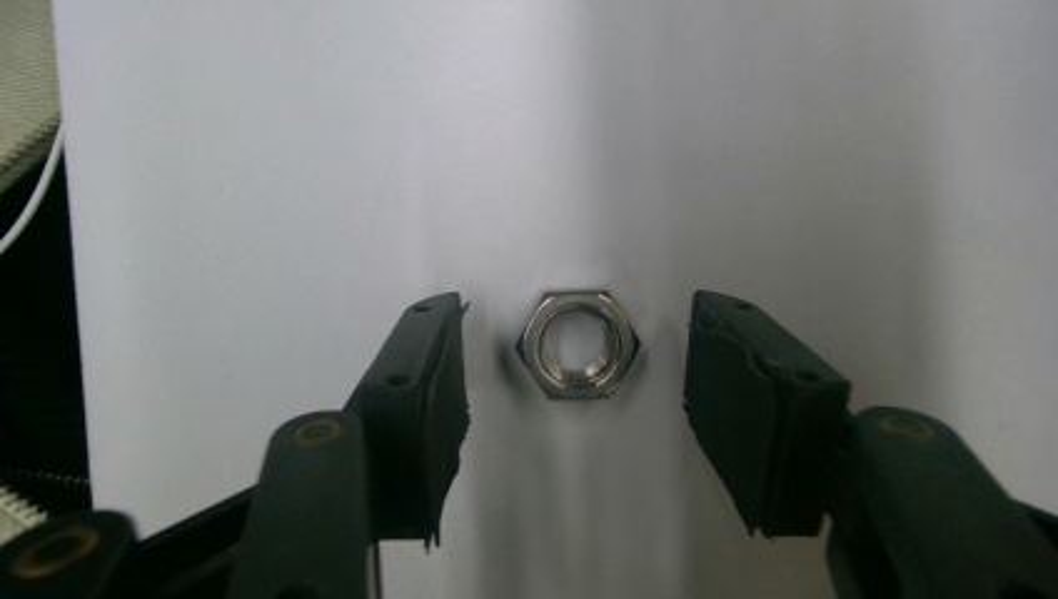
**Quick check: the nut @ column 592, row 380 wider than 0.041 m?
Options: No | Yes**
No

